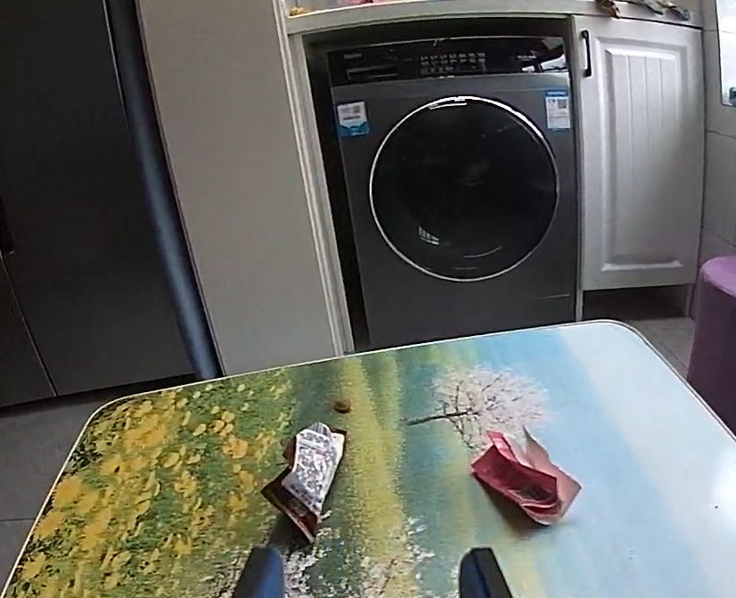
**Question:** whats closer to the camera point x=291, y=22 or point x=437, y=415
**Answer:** point x=437, y=415

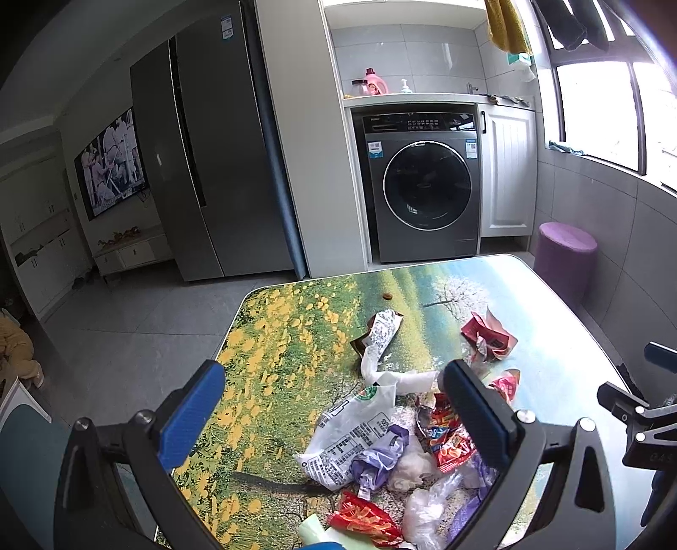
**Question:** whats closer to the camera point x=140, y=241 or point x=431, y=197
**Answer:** point x=431, y=197

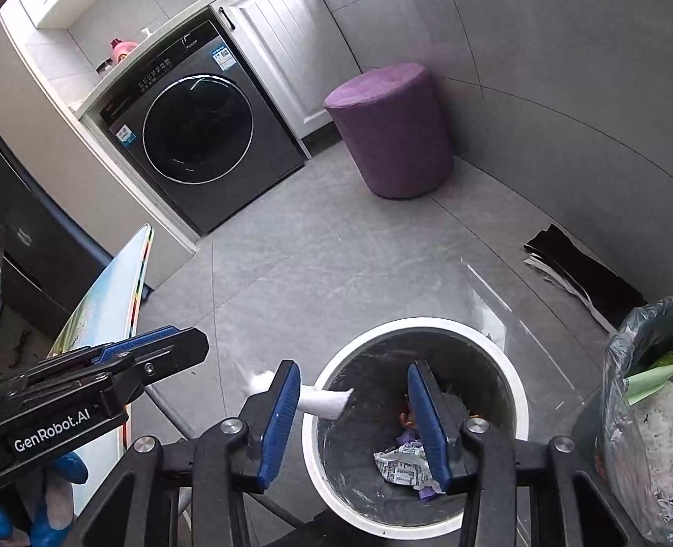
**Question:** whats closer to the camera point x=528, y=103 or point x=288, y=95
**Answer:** point x=528, y=103

